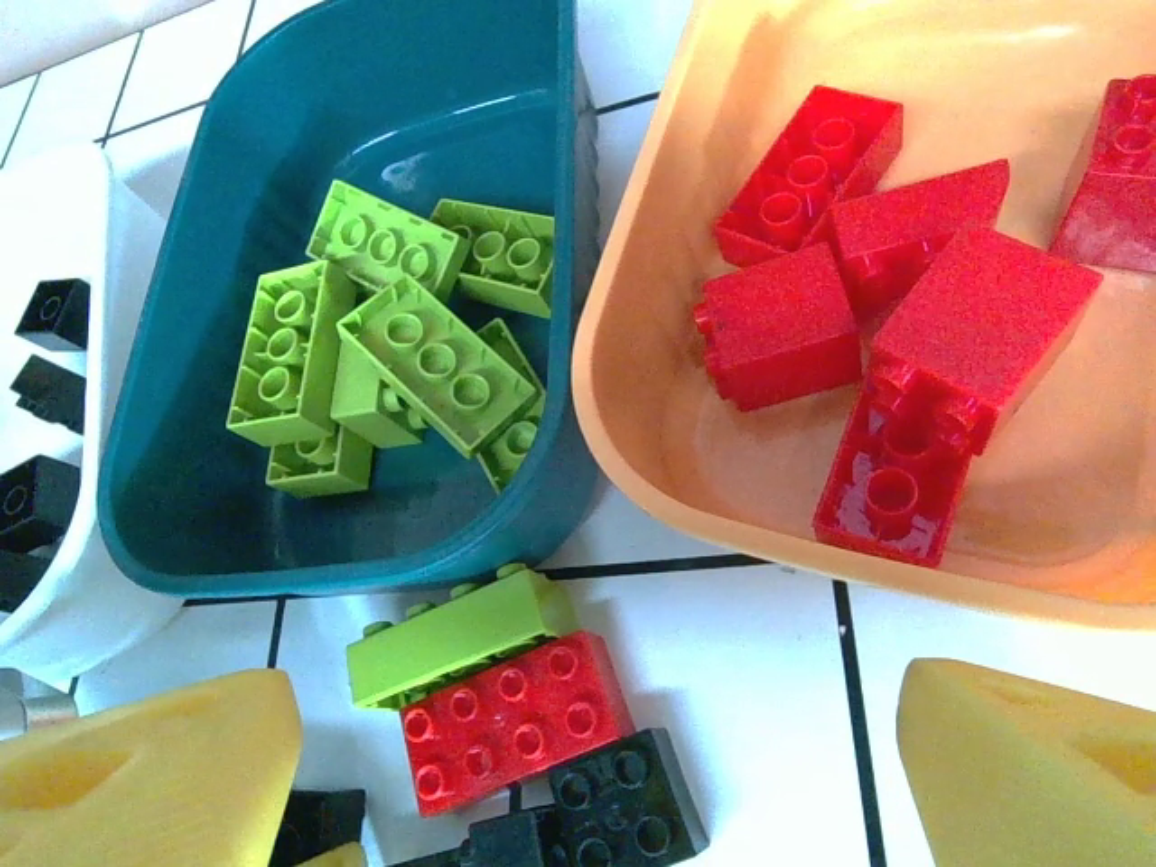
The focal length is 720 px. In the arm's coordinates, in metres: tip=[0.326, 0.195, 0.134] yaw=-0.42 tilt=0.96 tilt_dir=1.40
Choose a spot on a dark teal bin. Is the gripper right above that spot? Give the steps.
Dark teal bin: at (271, 163)
Where the gripper would land: (746, 747)
Error right in the picture ~ -0.172 m
Error up in the picture ~ 0.242 m
Picture right, in the arm's axes = (cos(yaw), sin(yaw)) = (cos(-0.42), sin(-0.42)) = (0.913, -0.408)
Picture up, in the arm's axes = (-sin(yaw), cos(yaw)) = (0.408, 0.913)
Move = error right * picture right + error up * picture up = -0.172 * (0.913, -0.408) + 0.242 * (0.408, 0.913) = (-0.058, 0.291) m
New position = tip + move = (0.326, 0.195) + (-0.058, 0.291) = (0.268, 0.486) m
Length of the move = sqrt((-0.058)**2 + 0.291**2) = 0.297 m
Lined up (within 0.02 m)? 0.297 >= 0.02, so no
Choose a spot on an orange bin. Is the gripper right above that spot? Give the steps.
Orange bin: at (633, 362)
Where the gripper would land: (746, 747)
Error right in the picture ~ -0.013 m
Error up in the picture ~ 0.100 m
Picture right, in the arm's axes = (cos(yaw), sin(yaw)) = (cos(-0.42), sin(-0.42)) = (0.913, -0.408)
Picture up, in the arm's axes = (-sin(yaw), cos(yaw)) = (0.408, 0.913)
Move = error right * picture right + error up * picture up = -0.013 * (0.913, -0.408) + 0.100 * (0.408, 0.913) = (0.029, 0.097) m
New position = tip + move = (0.326, 0.195) + (0.029, 0.097) = (0.355, 0.292) m
Length of the move = sqrt(0.029**2 + 0.097**2) = 0.101 m
Lined up (within 0.02 m)? 0.101 >= 0.02, so no
